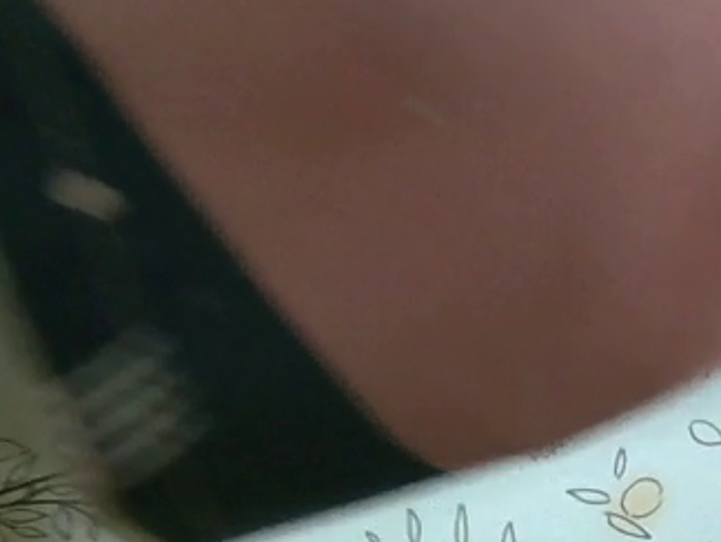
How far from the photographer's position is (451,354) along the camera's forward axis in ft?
0.358

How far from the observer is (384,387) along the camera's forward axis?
109 millimetres

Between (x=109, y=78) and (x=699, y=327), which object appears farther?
(x=699, y=327)

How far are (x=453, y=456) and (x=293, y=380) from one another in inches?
0.98

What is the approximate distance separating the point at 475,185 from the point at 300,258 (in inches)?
0.88

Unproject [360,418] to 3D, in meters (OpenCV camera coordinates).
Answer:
(0.000, 0.019, 0.110)

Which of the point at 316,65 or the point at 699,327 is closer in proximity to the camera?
the point at 316,65

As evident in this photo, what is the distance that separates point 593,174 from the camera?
10.5cm

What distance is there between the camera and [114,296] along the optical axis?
10.0cm

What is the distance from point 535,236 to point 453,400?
0.024 m

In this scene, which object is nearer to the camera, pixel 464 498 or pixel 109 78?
pixel 109 78

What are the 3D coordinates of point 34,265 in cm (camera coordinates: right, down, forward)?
(-3.4, 0.0, 9.7)

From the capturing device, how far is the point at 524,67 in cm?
10.0

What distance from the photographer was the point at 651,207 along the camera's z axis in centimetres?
10.8

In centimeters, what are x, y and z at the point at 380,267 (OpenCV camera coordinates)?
(0.3, 0.0, 10.4)

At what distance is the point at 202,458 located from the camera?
0.355 feet

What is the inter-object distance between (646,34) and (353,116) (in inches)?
1.44

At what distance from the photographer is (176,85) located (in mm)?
94

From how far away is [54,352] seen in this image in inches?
3.96

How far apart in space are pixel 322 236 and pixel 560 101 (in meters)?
0.032

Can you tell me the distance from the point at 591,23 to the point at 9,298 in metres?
0.071
